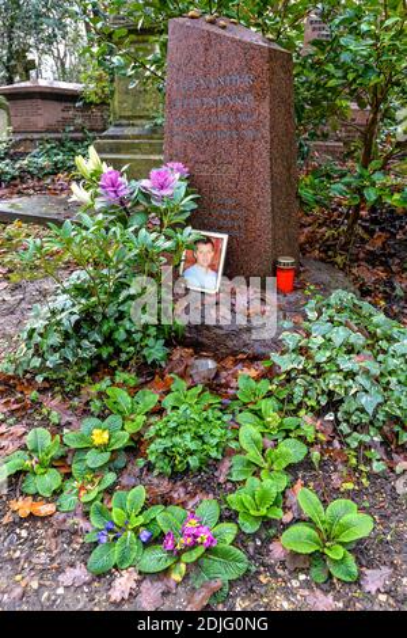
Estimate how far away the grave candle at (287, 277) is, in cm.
291.0
